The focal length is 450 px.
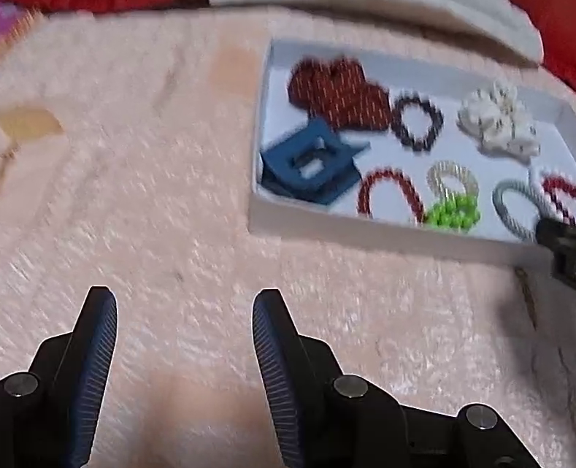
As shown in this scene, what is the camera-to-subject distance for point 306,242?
0.28m

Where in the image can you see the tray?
(265, 150)

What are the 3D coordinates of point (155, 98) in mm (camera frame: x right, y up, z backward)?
(-107, 112, -349)

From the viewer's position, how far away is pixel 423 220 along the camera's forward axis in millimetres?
303

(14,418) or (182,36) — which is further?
(182,36)

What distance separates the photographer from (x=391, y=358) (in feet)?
0.78

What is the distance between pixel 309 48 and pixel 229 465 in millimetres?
348

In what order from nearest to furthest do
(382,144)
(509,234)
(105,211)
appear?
(105,211) → (509,234) → (382,144)

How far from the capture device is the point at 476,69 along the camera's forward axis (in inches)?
19.15

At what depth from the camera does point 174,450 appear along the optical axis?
18.5 cm

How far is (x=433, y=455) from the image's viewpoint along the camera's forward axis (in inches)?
2.92

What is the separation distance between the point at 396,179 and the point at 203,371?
0.19 metres

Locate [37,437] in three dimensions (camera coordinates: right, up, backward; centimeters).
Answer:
(-4.1, -3.7, -6.3)

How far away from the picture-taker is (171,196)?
28.4 centimetres

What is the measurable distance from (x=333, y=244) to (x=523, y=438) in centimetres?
17.0

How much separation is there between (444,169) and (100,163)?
25.9 cm

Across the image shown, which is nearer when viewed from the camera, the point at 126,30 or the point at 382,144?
the point at 382,144

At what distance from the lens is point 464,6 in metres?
0.47
